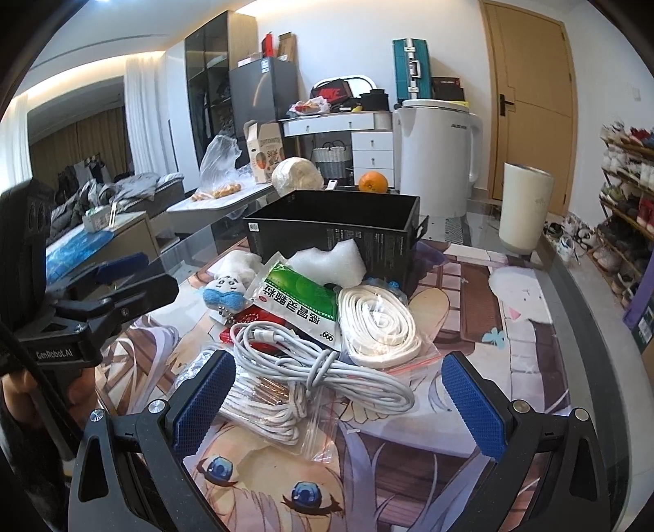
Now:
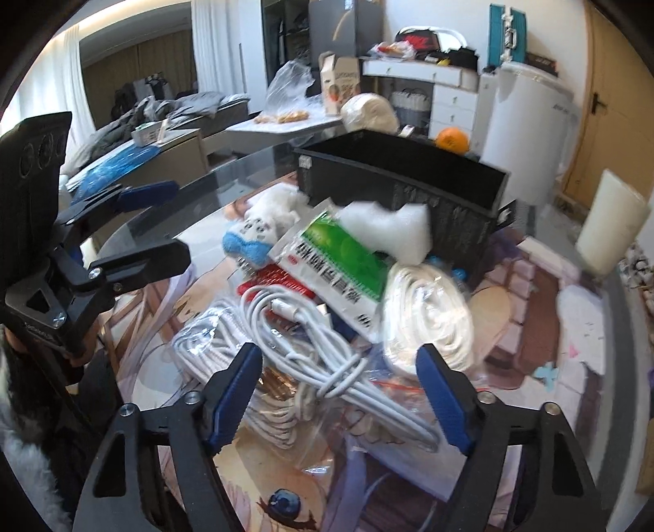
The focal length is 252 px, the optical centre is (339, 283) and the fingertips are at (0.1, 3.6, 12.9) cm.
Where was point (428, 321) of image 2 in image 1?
[378, 323]
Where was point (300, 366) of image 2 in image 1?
[287, 367]
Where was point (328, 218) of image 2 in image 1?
[282, 266]
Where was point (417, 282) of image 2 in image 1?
[361, 298]
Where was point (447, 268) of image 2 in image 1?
[383, 283]
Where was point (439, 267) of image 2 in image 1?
[376, 284]
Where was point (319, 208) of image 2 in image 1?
[273, 260]
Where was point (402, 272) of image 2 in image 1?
[347, 294]
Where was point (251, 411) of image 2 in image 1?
[256, 420]
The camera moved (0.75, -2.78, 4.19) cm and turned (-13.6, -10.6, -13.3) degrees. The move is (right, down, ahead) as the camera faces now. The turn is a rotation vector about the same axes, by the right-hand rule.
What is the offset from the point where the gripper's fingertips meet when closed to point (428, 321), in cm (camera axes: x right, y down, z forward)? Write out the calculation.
Match in image 1: (378, 323)
Lens distortion: small
Corrected for the turn = (378, 323) rotated by (13.6, 10.6, 13.3) degrees = (423, 277)
Shift in y = 277 - 321 = -44 px
Pixels from centre = 277 - 283 = -6 px
Depth = (focal length * move down - pixels from centre * move ahead) / shift = (252 * (-2.78) - (-6) * 4.19) / (-44) = (-700.56 - (-25.14)) / (-44) = -675.42 / (-44) = 15.4 cm
Right of the camera ~ 5.8 cm
Down from the camera ~ 2.5 cm
Offset = (right, down, depth) - fingertips = (5.8, 2.5, 15.4) - (0.1, 3.6, 12.9) = (5.7, -1.1, 2.5) cm
Between the fingers? no
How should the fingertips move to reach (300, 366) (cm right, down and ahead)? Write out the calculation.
Match in image 1: (287, 367)
Lens distortion: small
Corrected for the turn = (287, 367) rotated by (13.6, 10.6, 13.3) degrees = (325, 296)
Shift in y = 296 - 366 = -70 px
Pixels from centre = 296 - 283 = 13 px
Depth = (focal length * move down - pixels from centre * move ahead) / shift = (252 * (-2.78) - 13 * 4.19) / (-70) = (-700.56 - 54.47) / (-70) = -755.03 / (-70) = 10.8 cm
Right of the camera = (x - centre x) * depth / focal length = (300 - 339) * 10.8 / 252 = -1.7 cm
Down from the camera = (y - centre y) * depth / focal length = (366 - 283) * 10.8 / 252 = 3.6 cm
Offset = (right, down, depth) - fingertips = (-1.7, 3.6, 10.8) - (0.1, 3.6, 12.9) = (-1.8, 0.0, -2.1) cm
Between the fingers? yes
